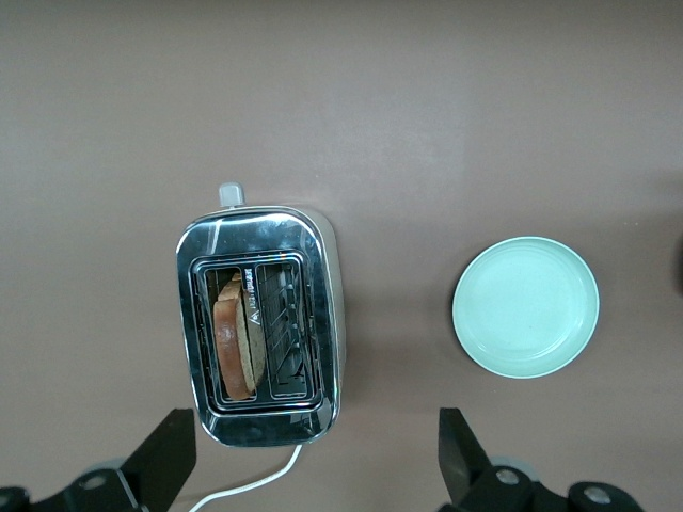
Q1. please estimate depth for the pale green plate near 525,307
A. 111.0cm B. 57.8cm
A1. B

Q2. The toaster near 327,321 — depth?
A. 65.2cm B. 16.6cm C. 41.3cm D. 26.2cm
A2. C

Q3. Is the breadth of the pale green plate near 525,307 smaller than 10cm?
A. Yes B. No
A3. B

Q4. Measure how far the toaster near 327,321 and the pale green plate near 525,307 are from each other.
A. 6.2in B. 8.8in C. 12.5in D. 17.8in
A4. C

